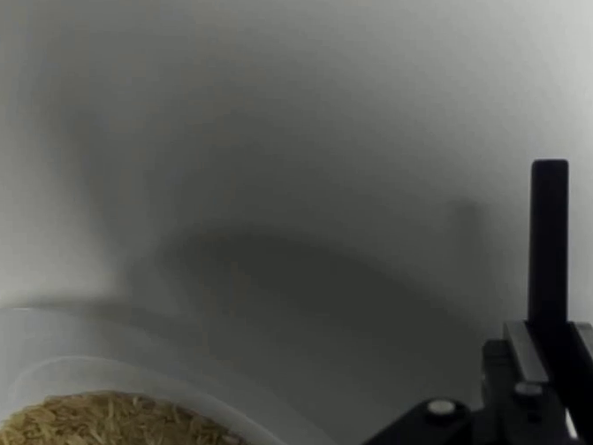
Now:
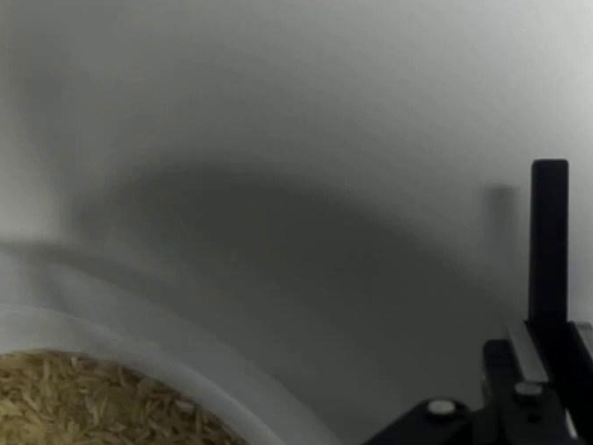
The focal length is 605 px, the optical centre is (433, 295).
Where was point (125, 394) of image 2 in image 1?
[178, 429]
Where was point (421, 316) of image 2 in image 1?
[433, 360]
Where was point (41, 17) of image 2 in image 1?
[105, 104]
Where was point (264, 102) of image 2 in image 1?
[298, 177]
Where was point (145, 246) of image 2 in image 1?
[194, 300]
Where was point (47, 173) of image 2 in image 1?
[108, 237]
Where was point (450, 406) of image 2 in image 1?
on the gripper
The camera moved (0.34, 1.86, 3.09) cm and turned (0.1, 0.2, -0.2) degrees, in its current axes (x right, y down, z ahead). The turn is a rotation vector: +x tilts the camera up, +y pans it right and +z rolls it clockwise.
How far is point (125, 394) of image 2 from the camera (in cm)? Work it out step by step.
Match in image 1: (178, 429)
Lens distortion: small
Without the rotation = (178, 429) rotated by (-0.1, -0.2, 0.2) degrees = (175, 429)
Disparity in x = 175 - 125 = 50 px
Pixels from centre = 175 - 433 = -258 px
Depth = (focal length · move right - pixels from centre · move ahead) / disparity = (605 · 0.34 - (-258) · 3.09) / 50 = (205.7 - (-797.22)) / 50 = 1002.92 / 50 = 20.1 cm
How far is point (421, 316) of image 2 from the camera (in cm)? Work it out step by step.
Match in image 1: (433, 360)
Lens distortion: small
Without the rotation = (433, 360) rotated by (-0.1, -0.2, 0.2) degrees = (431, 361)
Disparity in y = 361 - 316 = 45 px
Pixels from centre = 361 - 295 = 66 px
Depth = (focal length · move down - pixels from centre · move ahead) / disparity = (605 · 1.86 - 66 · 3.09) / 45 = (1125.3 - 203.94) / 45 = 921.36 / 45 = 20.5 cm
